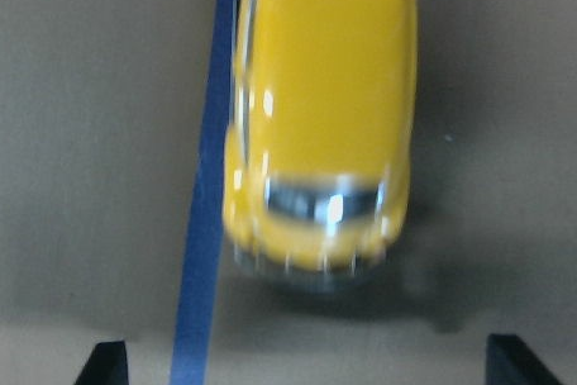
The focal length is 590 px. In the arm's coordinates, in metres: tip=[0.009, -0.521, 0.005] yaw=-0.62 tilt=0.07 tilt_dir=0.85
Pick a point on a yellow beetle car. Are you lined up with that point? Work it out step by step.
Yellow beetle car: at (327, 80)
Spot straight below the gripper: (298, 336)
Error right in the picture ≈ 0.005 m
Error up in the picture ≈ 0.072 m
Picture right, in the arm's axes = (cos(yaw), sin(yaw)) = (cos(-0.62), sin(-0.62)) = (0.814, -0.581)
Picture up, in the arm's axes = (-sin(yaw), cos(yaw)) = (0.581, 0.814)
Move = error right · picture right + error up · picture up = 0.005 · (0.814, -0.581) + 0.072 · (0.581, 0.814) = (0.046, 0.056) m
Goal = tip + move = (0.009, -0.521) + (0.046, 0.056) = (0.055, -0.465) m
Distance to move = √(0.046² + 0.056²) = 0.072 m
Lined up (within 0.02 m)? 0.072 ≥ 0.02, so no
